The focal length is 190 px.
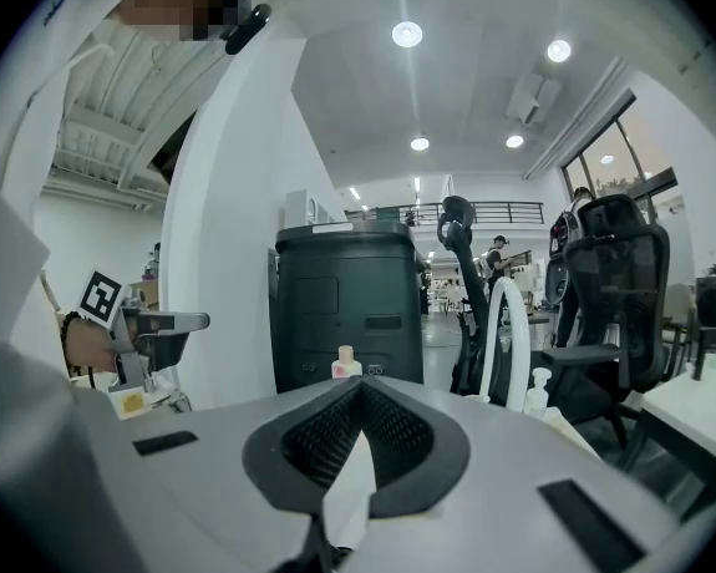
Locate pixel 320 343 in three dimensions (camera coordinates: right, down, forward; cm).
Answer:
(-12.9, 19.6, 62.9)

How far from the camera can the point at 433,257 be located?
657.3 centimetres

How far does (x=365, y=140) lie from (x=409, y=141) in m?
1.339

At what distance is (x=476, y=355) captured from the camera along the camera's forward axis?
606 millimetres

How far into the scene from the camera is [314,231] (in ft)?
1.893

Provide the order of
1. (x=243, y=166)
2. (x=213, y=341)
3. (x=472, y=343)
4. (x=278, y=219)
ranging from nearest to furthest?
(x=213, y=341), (x=243, y=166), (x=472, y=343), (x=278, y=219)

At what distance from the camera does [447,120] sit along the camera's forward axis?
12.544ft

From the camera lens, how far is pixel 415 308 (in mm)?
629

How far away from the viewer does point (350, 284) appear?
62.1cm

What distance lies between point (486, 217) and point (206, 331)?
694.2 centimetres

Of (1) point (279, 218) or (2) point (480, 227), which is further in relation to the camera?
(2) point (480, 227)

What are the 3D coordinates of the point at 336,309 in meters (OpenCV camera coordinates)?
(-0.071, 0.077, 0.622)

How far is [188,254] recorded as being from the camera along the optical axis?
0.348 m

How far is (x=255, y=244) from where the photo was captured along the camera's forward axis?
1.808ft

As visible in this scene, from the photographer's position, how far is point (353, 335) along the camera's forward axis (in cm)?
61.2

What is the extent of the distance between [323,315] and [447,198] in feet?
2.098

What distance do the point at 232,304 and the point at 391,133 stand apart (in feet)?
20.740

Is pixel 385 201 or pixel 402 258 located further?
pixel 385 201

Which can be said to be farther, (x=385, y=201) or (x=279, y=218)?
(x=385, y=201)

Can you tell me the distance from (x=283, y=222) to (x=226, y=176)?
1.744 meters

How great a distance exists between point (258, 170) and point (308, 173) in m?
2.513

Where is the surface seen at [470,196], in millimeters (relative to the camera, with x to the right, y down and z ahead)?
(3774, -3065, 5438)

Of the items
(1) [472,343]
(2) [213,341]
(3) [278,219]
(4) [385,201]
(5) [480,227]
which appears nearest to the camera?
(2) [213,341]
